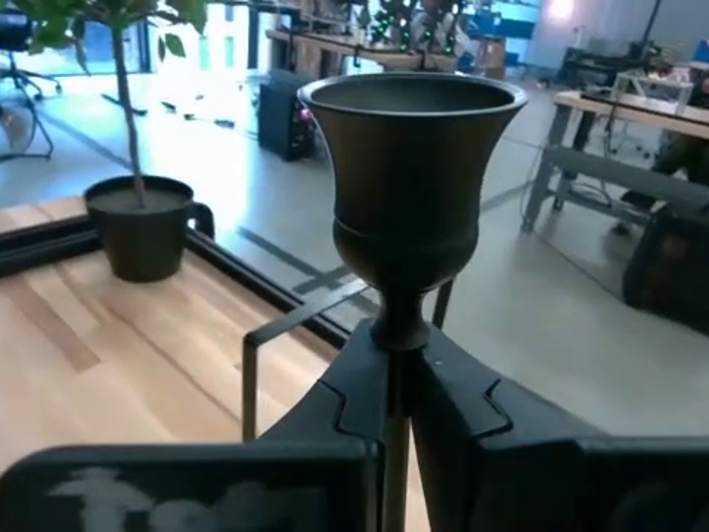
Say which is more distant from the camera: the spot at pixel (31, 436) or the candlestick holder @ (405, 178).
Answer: The spot at pixel (31, 436) is further.
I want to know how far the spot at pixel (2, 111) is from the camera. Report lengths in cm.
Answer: That's 281.8 cm.
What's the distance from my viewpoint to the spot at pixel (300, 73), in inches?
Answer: Close to 157.5 in.
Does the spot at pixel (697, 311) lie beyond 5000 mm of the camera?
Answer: no
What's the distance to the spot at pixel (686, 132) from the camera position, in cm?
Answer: About 225.4 cm.
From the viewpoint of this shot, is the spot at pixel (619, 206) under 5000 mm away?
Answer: yes
